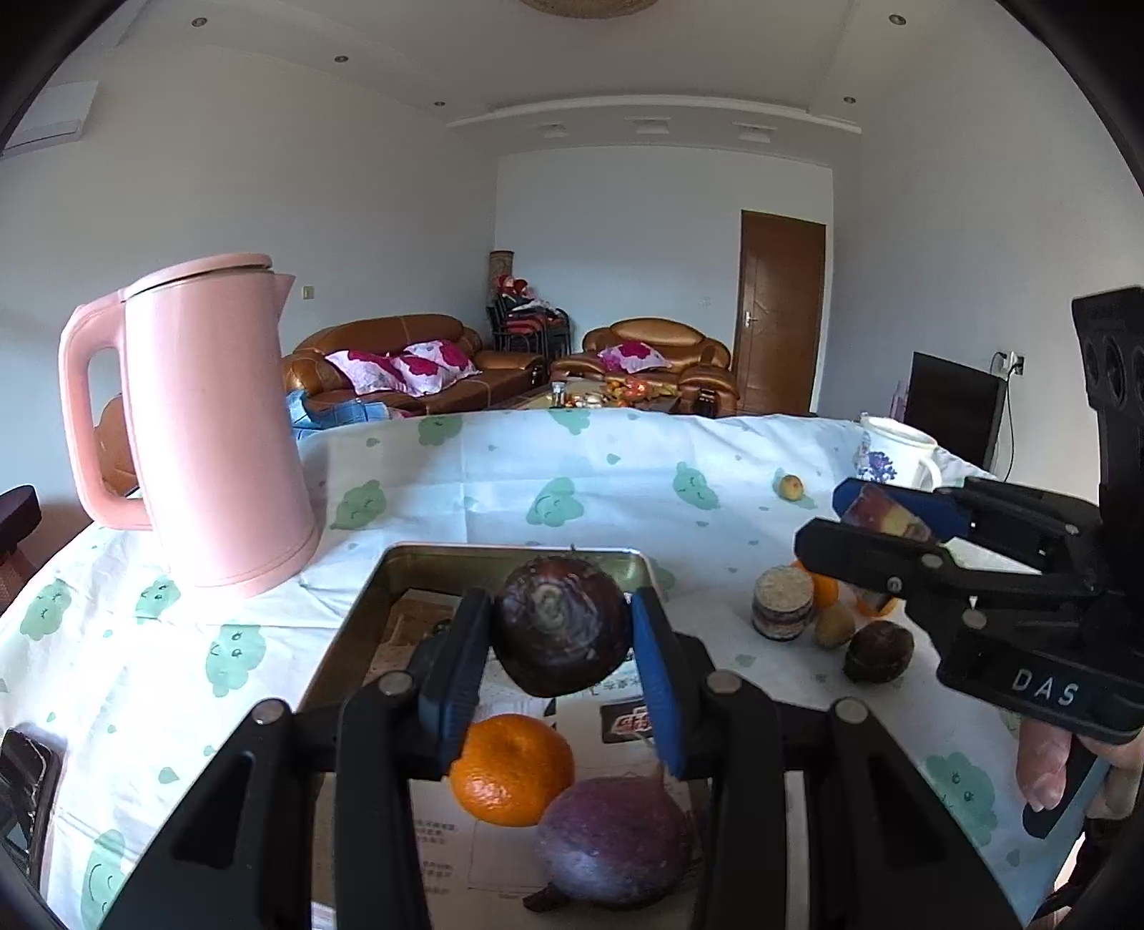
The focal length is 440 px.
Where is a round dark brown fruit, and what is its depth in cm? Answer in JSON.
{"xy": [557, 609], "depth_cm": 11.1}
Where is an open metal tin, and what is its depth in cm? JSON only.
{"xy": [401, 572], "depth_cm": 24.5}
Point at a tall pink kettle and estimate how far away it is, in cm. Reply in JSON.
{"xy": [213, 428], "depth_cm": 20.7}
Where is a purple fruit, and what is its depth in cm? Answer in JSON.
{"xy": [616, 839], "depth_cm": 9.3}
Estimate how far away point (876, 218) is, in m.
2.11
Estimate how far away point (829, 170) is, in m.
2.88
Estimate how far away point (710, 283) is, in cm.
378.0
